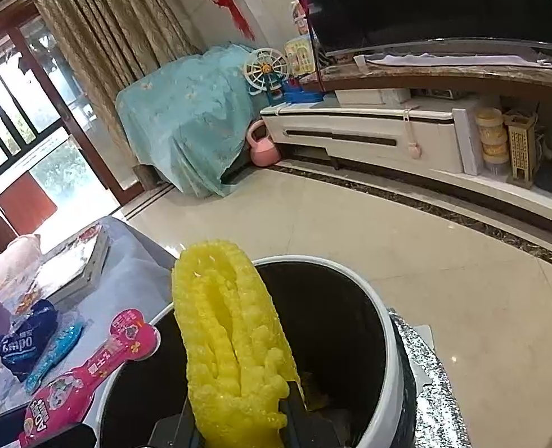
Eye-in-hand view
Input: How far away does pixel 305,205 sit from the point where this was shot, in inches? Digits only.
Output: 55.3
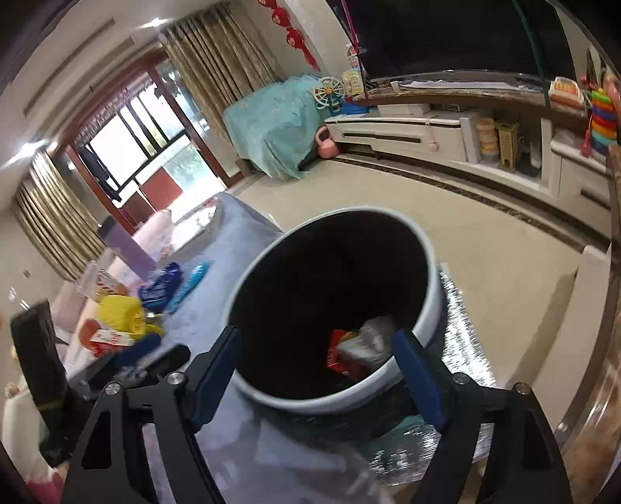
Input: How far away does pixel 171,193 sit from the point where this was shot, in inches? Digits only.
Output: 130.0
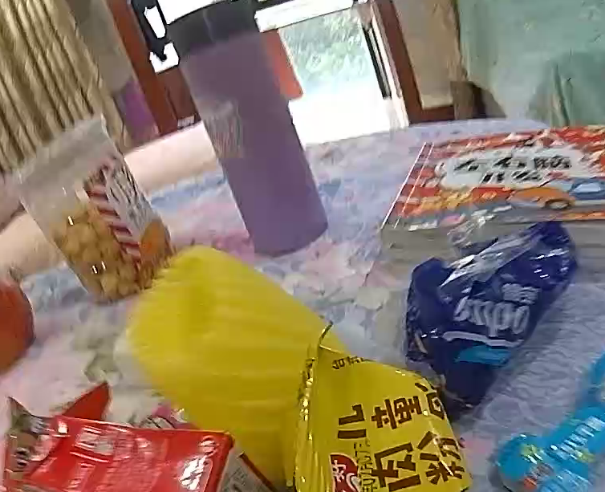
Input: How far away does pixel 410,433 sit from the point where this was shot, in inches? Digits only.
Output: 4.5
